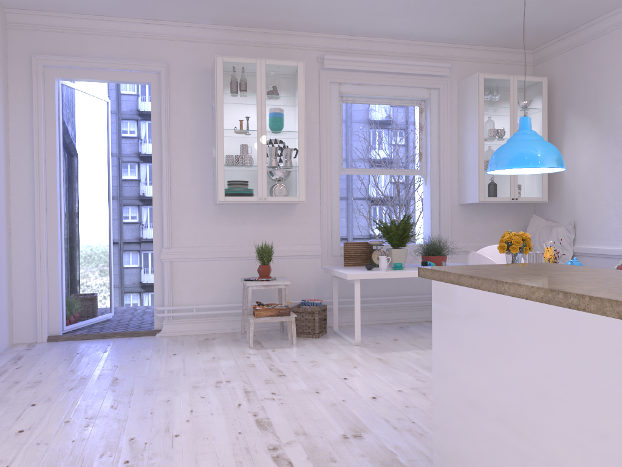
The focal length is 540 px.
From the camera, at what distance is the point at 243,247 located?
17.3 ft

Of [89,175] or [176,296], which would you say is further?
[89,175]

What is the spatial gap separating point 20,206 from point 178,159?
144cm

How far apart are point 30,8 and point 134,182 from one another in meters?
3.72

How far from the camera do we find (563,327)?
58.2 inches

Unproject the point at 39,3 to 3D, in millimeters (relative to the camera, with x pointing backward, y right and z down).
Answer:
(-4587, -2314, -1952)

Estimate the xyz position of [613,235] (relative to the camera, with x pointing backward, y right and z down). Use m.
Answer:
(-4.99, 2.80, 0.01)

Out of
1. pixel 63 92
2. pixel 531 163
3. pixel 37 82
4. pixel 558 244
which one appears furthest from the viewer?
pixel 558 244

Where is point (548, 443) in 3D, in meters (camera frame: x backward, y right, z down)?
(-1.54, 0.68, 0.60)

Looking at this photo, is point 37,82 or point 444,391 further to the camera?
point 37,82

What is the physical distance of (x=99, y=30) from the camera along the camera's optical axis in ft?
16.1

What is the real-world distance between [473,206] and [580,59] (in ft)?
5.82

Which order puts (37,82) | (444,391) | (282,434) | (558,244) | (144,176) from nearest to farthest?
1. (444,391)
2. (282,434)
3. (37,82)
4. (558,244)
5. (144,176)

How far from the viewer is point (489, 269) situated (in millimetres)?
2201

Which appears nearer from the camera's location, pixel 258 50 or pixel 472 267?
pixel 472 267

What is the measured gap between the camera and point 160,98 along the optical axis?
511 centimetres

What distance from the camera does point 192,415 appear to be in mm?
2931

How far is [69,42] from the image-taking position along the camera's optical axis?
486cm

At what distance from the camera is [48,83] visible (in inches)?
192

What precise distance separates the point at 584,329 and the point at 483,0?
399 cm

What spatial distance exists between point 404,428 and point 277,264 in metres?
2.85

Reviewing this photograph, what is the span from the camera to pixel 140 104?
8206 millimetres

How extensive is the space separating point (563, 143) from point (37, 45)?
5.18m
